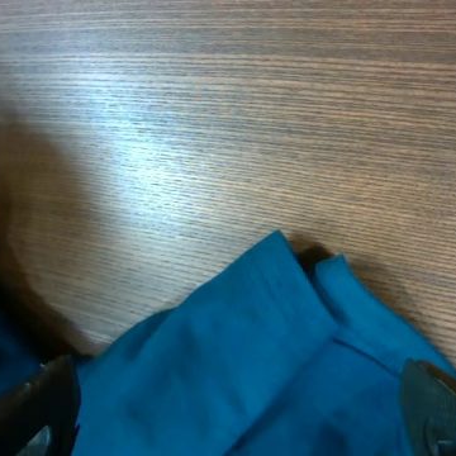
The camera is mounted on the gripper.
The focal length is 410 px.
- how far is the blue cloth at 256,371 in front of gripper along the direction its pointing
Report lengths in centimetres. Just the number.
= 7.7
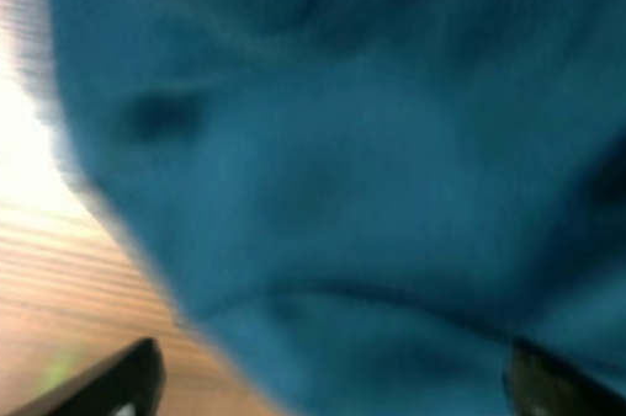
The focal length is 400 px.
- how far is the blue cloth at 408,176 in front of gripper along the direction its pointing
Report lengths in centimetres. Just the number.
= 4.3
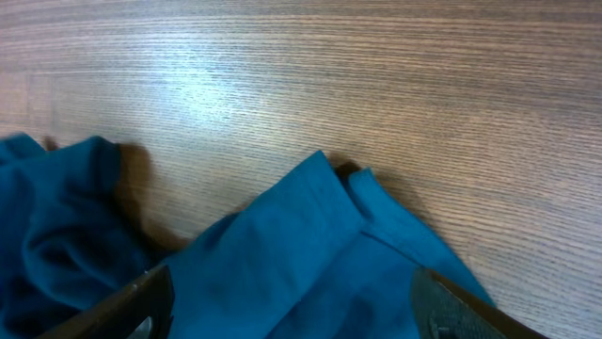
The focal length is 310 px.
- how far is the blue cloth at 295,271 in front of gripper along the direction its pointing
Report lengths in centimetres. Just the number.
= 7.7
